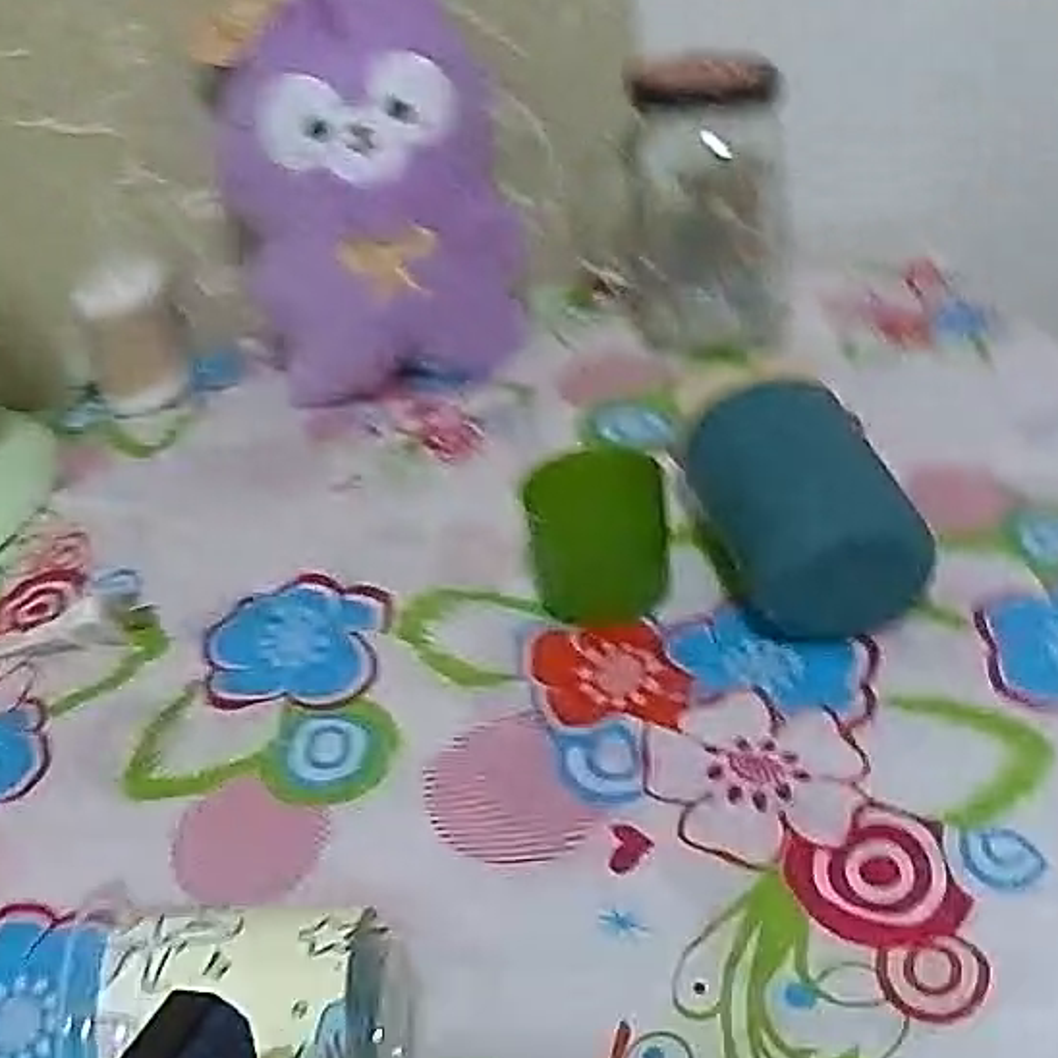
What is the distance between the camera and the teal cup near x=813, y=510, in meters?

0.384 m

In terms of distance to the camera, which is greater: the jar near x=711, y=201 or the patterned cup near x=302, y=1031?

The jar

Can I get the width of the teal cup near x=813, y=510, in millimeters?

68 mm

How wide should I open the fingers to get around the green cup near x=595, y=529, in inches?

1.9 in

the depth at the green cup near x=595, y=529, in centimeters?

39.5 cm

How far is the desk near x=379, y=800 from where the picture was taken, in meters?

0.361 m

